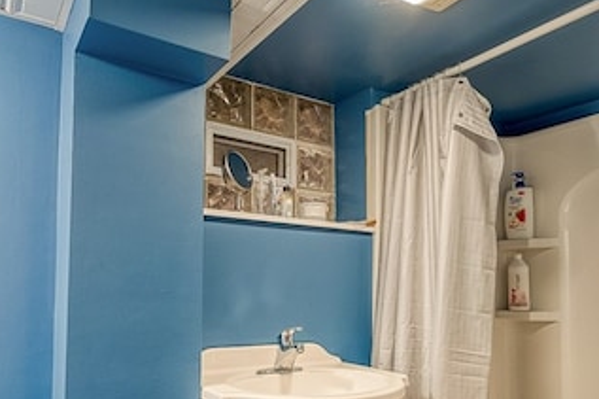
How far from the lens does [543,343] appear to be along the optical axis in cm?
205

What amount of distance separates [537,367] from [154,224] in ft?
6.00

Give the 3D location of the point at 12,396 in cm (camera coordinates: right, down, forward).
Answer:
(-72, 49, 105)

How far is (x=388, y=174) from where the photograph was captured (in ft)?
5.95

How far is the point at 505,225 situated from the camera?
2187 mm

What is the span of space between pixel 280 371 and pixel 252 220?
49 cm

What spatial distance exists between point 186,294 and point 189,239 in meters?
0.14

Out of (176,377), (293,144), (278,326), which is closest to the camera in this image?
(176,377)

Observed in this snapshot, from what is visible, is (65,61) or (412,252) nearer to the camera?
(65,61)

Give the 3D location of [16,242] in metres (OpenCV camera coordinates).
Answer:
(-0.73, 0.12, 1.13)

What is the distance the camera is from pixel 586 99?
6.77ft

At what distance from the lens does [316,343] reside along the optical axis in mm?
1580

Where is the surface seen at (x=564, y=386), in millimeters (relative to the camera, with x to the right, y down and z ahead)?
(1115, 807, 1957)

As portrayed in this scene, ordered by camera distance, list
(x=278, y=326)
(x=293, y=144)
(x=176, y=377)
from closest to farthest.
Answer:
(x=176, y=377), (x=278, y=326), (x=293, y=144)

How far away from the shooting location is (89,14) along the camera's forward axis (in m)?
1.00

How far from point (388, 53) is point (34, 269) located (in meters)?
1.29

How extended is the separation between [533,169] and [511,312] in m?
0.66

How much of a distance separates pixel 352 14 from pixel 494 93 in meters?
0.88

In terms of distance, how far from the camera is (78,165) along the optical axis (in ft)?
3.48

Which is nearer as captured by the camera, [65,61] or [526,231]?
[65,61]

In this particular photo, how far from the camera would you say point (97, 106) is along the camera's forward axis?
1.12m

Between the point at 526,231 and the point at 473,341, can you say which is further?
the point at 526,231

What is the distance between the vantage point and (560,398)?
77.3 inches
